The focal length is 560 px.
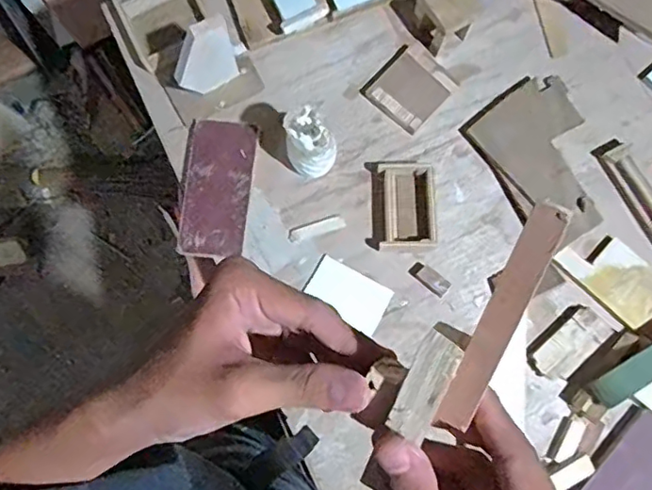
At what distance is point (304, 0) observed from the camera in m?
0.792

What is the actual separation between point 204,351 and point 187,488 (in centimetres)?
16.1

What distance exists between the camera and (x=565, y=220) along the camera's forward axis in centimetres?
22.2

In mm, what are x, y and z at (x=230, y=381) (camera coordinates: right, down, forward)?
(-44, 62, 256)

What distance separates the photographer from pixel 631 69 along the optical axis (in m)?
0.802

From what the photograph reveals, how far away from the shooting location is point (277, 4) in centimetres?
79.0

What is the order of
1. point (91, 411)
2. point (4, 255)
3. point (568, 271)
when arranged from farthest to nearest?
point (4, 255) > point (568, 271) > point (91, 411)

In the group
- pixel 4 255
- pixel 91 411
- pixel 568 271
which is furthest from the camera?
pixel 4 255

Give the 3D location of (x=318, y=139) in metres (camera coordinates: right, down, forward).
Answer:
(-0.009, -0.132, 0.701)

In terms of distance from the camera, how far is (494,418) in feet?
0.846

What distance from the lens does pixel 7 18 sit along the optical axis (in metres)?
1.433

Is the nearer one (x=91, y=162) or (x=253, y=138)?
(x=253, y=138)

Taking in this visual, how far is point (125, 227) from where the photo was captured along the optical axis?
1.572 metres

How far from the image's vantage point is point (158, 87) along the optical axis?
829mm

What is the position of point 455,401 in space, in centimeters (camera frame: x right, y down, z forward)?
(5.8, 7.0, 24.9)

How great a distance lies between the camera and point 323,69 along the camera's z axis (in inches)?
31.93

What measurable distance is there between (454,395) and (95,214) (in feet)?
4.943

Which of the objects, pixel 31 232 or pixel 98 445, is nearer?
pixel 98 445

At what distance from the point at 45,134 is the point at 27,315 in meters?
0.517

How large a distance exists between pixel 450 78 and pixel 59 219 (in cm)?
121.2

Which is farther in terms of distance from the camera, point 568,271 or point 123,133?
point 123,133

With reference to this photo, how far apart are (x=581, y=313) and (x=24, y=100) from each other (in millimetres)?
1530

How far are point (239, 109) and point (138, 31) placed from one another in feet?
0.658
